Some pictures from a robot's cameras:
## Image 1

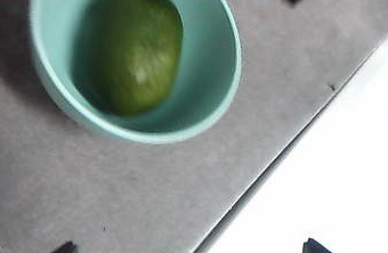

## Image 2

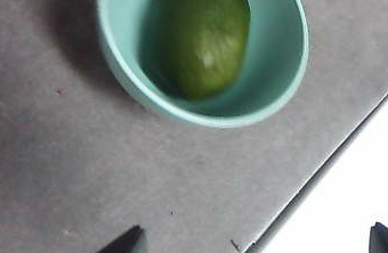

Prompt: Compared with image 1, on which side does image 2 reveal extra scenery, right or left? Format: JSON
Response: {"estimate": "left"}

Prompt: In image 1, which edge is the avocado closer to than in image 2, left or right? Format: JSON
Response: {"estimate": "left"}

